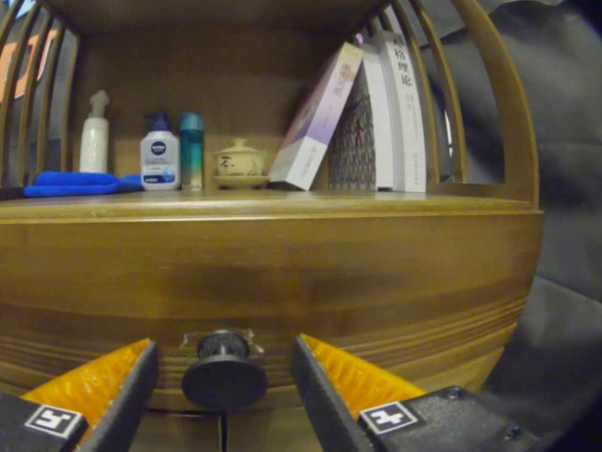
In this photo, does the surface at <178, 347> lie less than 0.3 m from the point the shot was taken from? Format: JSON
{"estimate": true}
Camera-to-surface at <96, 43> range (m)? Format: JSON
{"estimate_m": 0.397}
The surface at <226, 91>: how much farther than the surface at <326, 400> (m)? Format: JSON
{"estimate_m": 0.429}
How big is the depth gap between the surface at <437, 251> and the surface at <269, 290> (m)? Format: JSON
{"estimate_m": 0.029}
